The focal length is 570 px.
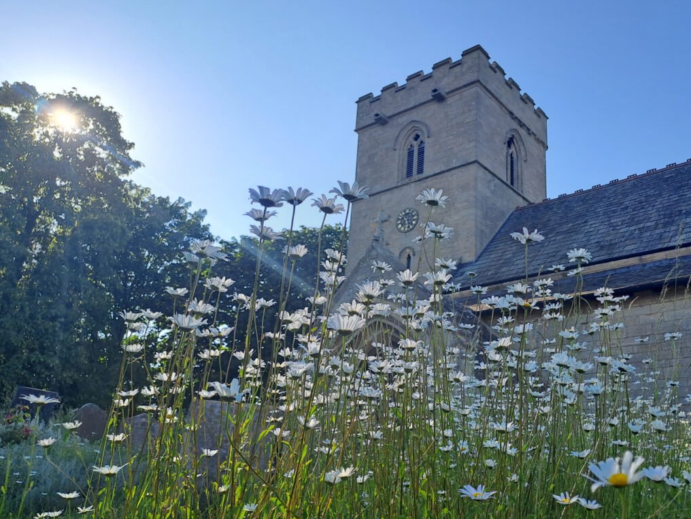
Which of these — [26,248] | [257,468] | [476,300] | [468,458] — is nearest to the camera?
[257,468]

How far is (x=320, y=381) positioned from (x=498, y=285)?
40.6 ft

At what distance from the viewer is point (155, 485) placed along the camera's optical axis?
233cm

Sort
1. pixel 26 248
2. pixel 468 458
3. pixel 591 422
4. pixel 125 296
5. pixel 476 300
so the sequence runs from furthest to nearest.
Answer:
pixel 125 296, pixel 26 248, pixel 476 300, pixel 591 422, pixel 468 458

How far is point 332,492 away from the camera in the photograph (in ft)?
7.53

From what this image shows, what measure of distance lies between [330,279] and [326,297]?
16 centimetres

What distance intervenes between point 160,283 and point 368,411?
66.1 feet

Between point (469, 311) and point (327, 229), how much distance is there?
56.8ft

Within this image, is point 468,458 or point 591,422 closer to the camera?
point 468,458

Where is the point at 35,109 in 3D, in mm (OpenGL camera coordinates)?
(-10886, 5272, -20182)

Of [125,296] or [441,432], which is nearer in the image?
[441,432]

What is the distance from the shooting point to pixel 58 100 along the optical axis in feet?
67.5

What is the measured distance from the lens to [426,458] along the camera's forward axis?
2.86 m

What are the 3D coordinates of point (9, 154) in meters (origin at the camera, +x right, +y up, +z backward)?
(-11.04, 3.43, -18.85)

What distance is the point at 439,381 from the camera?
3386 millimetres

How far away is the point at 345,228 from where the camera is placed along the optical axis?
2342mm

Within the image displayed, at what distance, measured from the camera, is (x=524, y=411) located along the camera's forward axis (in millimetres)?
3176

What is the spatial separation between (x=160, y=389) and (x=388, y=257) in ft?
35.7

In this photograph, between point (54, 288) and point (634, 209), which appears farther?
point (54, 288)

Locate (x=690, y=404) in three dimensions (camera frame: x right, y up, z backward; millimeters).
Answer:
(5289, -2214, -8685)

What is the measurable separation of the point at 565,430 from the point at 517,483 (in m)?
0.67

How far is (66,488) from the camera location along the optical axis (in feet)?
18.2

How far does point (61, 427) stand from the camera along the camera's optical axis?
963 centimetres
